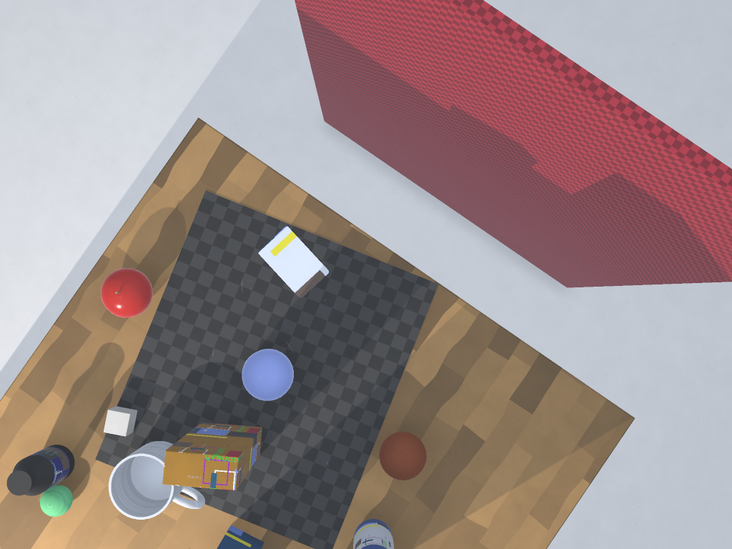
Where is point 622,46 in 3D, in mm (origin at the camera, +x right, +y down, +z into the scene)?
(646, -576, 1807)

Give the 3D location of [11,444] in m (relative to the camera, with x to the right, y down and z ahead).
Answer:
(-0.477, 0.229, 0.962)

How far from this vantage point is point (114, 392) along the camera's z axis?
96.4cm

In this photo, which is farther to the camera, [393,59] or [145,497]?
[393,59]

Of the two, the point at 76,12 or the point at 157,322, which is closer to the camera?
the point at 157,322

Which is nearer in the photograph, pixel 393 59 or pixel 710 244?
pixel 710 244

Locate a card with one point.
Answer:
[293,261]

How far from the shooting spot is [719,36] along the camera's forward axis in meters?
1.81

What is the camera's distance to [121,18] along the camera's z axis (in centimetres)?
181.0

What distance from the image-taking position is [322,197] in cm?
179.7

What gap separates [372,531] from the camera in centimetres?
90.7

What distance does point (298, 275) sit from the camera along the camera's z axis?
966 mm

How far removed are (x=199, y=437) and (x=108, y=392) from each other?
0.18m

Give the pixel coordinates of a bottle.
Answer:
(41, 471)

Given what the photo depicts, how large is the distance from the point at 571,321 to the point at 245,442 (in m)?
1.14

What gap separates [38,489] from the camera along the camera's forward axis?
0.88 metres

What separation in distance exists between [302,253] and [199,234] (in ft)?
0.47

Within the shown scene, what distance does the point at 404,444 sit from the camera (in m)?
0.91

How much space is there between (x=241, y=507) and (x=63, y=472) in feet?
0.77
